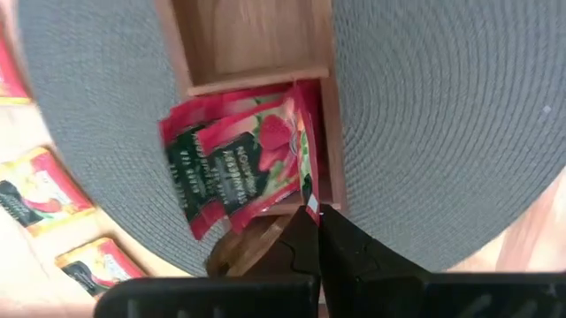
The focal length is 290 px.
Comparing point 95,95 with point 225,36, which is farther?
point 95,95

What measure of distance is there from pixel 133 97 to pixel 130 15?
53 millimetres

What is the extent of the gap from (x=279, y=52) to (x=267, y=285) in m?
0.161

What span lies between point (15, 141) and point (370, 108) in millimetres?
267

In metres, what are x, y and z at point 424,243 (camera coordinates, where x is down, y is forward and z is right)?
(0.070, 0.245, 0.120)

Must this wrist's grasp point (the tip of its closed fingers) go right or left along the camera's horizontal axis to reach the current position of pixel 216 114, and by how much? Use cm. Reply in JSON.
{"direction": "left", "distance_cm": 4.3}

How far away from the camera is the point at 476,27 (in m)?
0.170

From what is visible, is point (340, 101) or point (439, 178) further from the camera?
point (439, 178)

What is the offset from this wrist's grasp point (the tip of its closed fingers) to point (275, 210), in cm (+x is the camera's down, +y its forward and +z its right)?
(0.8, 4.9, -1.6)

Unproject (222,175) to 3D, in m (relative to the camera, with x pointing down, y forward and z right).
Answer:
(0.007, 0.141, -0.031)

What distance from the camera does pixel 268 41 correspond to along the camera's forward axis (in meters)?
0.172

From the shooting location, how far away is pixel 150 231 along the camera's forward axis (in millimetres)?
253

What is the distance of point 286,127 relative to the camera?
14.7cm

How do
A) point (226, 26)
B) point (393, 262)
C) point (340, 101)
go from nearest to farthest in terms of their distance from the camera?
point (393, 262)
point (226, 26)
point (340, 101)

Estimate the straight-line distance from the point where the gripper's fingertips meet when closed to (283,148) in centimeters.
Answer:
4.8

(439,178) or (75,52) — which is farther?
(439,178)

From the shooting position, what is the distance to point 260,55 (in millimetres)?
174

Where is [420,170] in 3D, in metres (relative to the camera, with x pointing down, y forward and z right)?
(0.006, 0.214, 0.102)

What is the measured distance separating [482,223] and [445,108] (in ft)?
0.360

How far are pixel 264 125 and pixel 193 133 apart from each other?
0.115 ft

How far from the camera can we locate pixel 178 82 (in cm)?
19.3

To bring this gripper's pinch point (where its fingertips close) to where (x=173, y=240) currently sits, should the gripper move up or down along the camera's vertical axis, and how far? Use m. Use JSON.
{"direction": "down", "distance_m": 0.052}

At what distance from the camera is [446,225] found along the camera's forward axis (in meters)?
0.236

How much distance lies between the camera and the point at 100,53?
0.187m

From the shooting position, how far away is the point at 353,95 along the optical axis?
0.629 feet

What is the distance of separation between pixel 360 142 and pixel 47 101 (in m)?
0.227

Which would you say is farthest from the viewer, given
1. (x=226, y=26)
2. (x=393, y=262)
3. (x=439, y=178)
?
(x=439, y=178)
